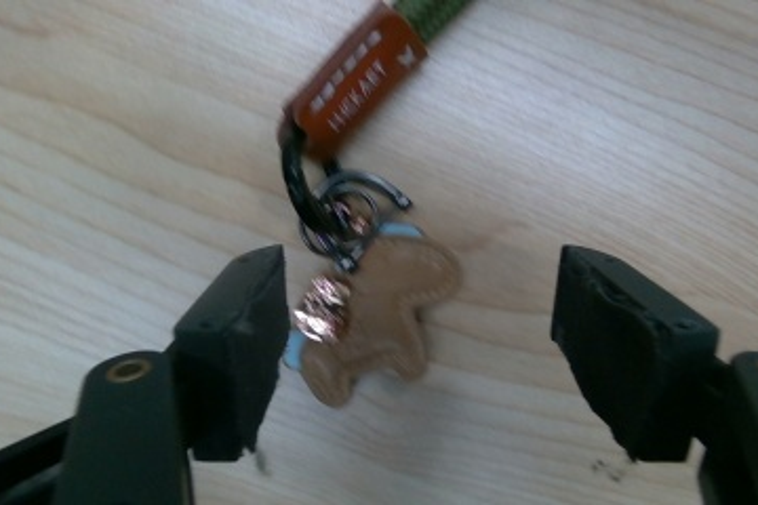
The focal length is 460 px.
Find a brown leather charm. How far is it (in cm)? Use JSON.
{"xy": [405, 278], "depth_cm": 12.5}
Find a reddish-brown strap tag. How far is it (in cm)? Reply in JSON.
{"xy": [380, 53], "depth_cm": 10.1}
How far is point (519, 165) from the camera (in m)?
0.12
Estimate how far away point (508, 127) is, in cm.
12.3
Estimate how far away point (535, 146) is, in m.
0.12
